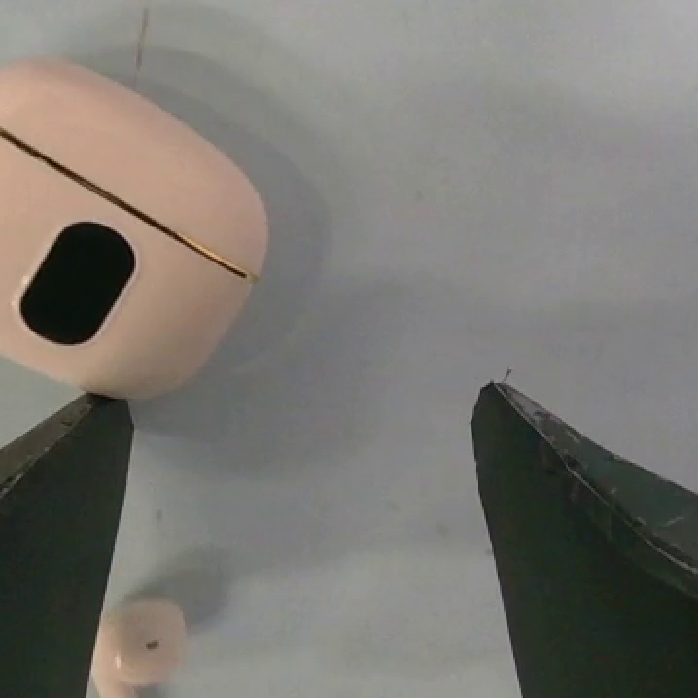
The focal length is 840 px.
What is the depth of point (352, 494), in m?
0.175
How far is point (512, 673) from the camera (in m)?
0.203
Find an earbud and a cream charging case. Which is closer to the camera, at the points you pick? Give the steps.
Earbud: at (142, 628), depth ≈ 15.9 cm
Cream charging case: at (80, 220), depth ≈ 12.1 cm
Comparison: 12.1 < 15.9
Closer to the camera: cream charging case
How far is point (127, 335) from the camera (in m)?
0.127
